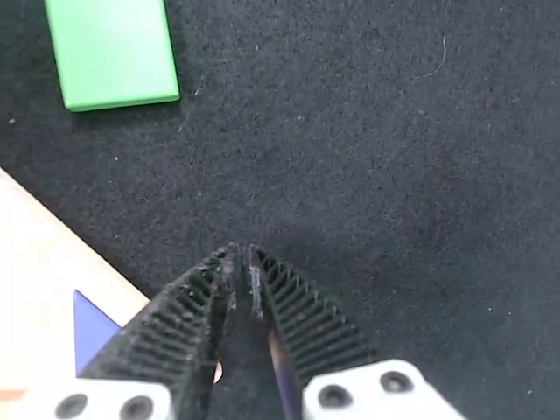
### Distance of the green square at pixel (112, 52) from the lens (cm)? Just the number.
12.7

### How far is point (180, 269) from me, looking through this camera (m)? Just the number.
0.145

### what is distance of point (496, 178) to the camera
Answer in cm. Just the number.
17.4

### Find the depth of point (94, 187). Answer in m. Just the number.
0.138

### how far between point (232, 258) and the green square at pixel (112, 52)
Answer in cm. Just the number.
7.6

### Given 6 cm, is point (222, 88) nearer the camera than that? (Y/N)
N

